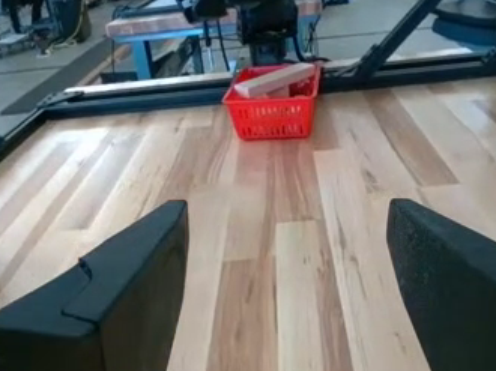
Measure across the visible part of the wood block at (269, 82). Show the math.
Physical size ~ 11.2 cm
Endpoints: (239, 93), (315, 67)
Apparent size = sqrt((315 - 239)**2 + (93 - 67)**2) = 80 px
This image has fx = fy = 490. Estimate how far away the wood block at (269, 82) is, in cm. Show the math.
Depth = focal length * physical size / apparent size = 490 * 11.2 / 80 = 68.6 cm
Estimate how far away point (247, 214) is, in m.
0.46
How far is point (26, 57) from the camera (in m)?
4.25
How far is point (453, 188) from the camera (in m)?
0.46
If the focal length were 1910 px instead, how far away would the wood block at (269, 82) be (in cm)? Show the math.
Depth = focal length * physical size / apparent size = 1910 * 11.2 / 80 = 267.4 cm
